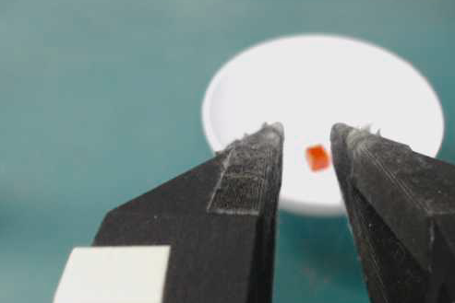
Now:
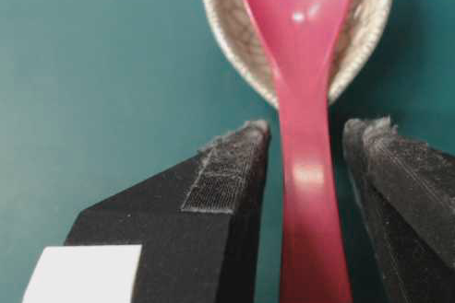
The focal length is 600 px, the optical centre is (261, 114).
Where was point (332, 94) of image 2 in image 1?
out of view
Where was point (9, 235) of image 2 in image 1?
out of view
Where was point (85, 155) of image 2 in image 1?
out of view
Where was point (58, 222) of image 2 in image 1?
out of view
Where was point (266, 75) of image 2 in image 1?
out of view
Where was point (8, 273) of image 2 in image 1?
out of view
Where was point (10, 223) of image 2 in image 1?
out of view
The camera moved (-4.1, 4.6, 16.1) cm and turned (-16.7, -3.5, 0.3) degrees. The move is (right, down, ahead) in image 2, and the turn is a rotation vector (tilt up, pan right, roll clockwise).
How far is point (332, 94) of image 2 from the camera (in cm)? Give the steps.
Match in image 1: out of view, so can't triangulate
Depth ≈ 17.5 cm
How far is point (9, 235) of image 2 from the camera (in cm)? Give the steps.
Match in image 1: out of view, so can't triangulate
Depth ≈ 18.2 cm
